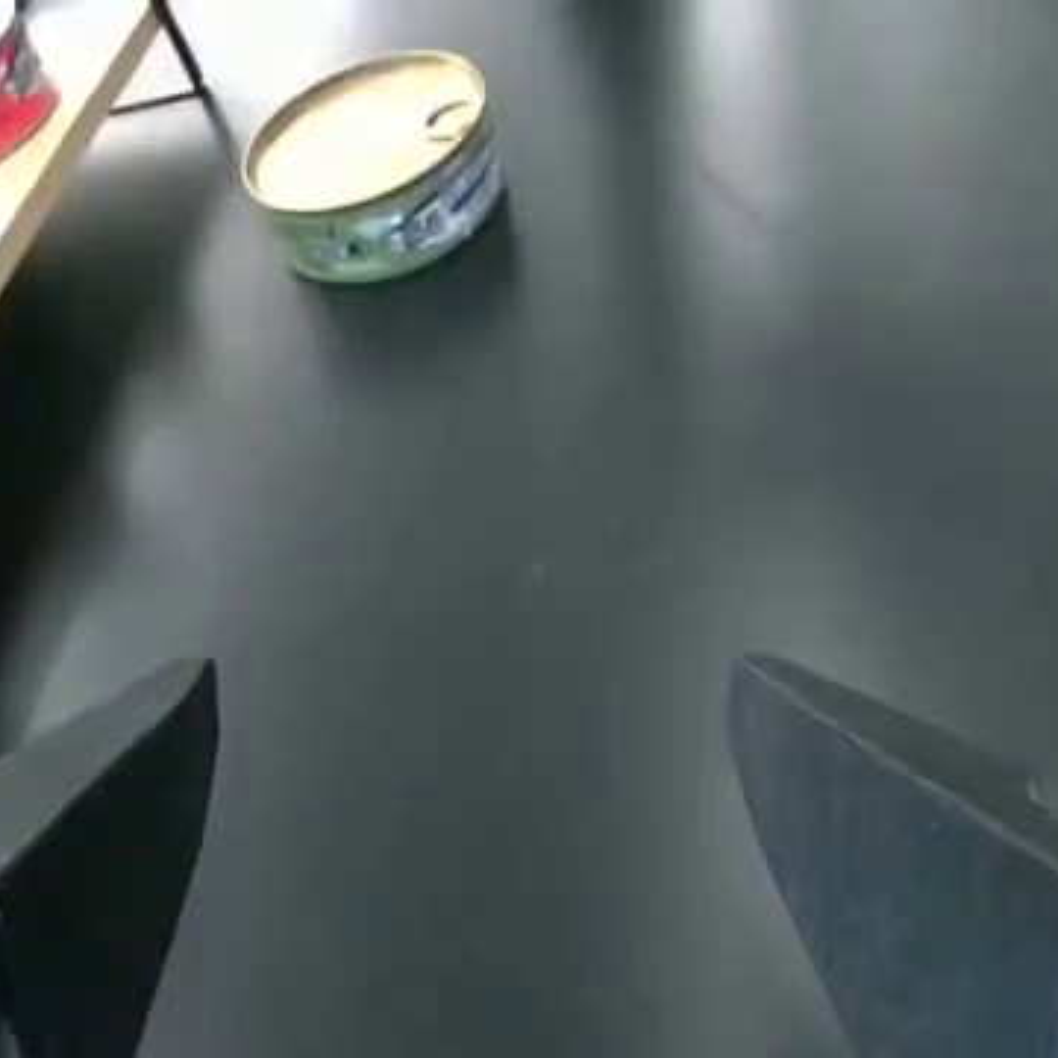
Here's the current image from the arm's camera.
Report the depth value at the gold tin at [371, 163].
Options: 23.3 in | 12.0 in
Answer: 12.0 in
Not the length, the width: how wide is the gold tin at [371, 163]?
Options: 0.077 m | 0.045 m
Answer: 0.077 m
